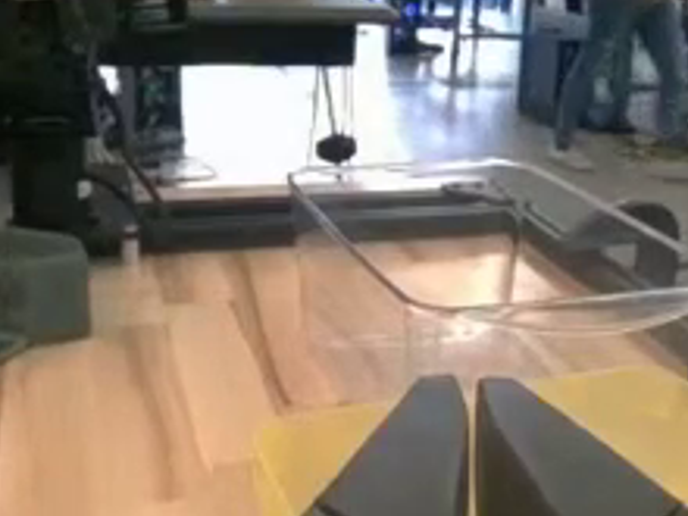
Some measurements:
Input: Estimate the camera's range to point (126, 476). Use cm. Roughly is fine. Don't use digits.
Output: Forty-seven centimetres
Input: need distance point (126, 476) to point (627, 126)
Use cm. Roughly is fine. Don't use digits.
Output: Four hundred thirty-four centimetres
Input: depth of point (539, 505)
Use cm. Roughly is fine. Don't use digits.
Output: Eight centimetres
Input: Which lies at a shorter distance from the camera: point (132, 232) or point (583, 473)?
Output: Point (583, 473)
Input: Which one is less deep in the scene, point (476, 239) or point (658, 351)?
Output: Point (658, 351)
